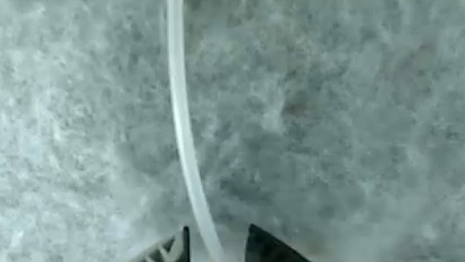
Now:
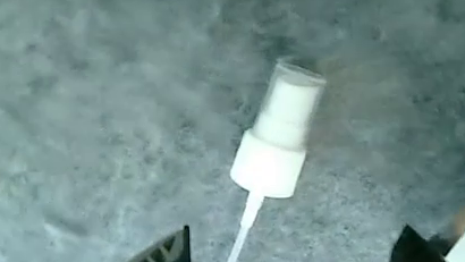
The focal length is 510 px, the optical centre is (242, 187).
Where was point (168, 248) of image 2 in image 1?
on the gripper
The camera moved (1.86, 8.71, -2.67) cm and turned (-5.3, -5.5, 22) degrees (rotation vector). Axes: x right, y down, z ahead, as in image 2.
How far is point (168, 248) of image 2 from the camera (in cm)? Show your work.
In image 1: it moves with the camera, so can't triangulate
Depth by eye ≈ 12.3 cm
